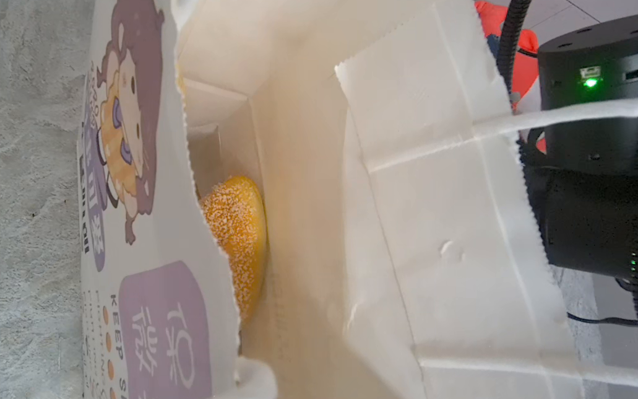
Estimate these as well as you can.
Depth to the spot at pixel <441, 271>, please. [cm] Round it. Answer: 21 centimeters.
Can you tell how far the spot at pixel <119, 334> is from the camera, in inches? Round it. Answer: 6 inches.
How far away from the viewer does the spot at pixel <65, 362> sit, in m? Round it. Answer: 0.28 meters.
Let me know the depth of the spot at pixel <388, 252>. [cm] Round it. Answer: 23 centimeters.
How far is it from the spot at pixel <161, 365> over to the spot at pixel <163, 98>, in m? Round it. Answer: 0.07 meters.
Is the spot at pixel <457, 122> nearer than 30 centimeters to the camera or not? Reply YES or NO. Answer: YES.
